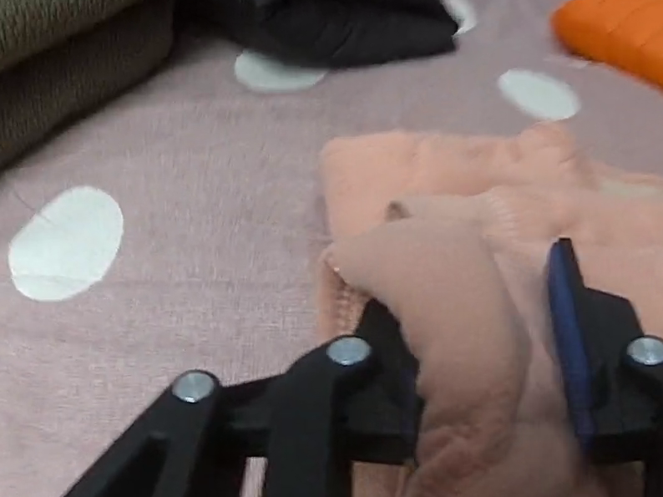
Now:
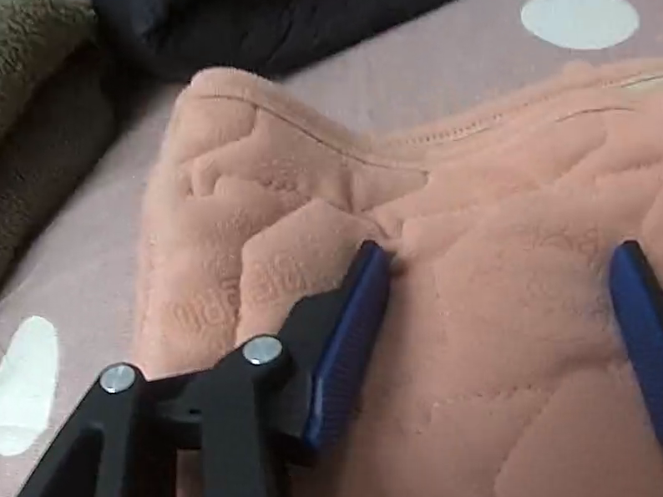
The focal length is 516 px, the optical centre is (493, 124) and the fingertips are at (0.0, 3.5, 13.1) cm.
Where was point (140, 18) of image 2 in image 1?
out of view
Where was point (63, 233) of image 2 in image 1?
[115, 128]
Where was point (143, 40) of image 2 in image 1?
[258, 9]
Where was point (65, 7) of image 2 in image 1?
out of view
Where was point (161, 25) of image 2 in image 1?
[275, 3]
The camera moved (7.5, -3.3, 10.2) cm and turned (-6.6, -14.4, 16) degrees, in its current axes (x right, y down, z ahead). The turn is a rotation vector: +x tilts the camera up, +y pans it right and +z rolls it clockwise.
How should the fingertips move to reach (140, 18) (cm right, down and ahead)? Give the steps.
In image 1: out of view, so can't triangulate
Depth ≈ 19.3 cm
Right of the camera ≈ -16.2 cm
Down from the camera ≈ -4.9 cm
Offset = (right, down, depth) - fingertips = (-16.2, -4.9, 19.3) - (0.0, 3.5, 13.1) = (-16.2, -8.4, 6.2) cm
Would the fingertips close on that exact spot? no
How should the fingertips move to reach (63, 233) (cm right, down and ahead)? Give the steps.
In image 1: (115, 128)
Lens distortion: too large to triangulate
Depth ≈ 19.4 cm
Right of the camera ≈ -22.4 cm
Down from the camera ≈ 5.7 cm
Offset = (right, down, depth) - fingertips = (-22.4, 5.7, 19.4) - (0.0, 3.5, 13.1) = (-22.4, 2.2, 6.3) cm
Would the fingertips close on that exact spot? no
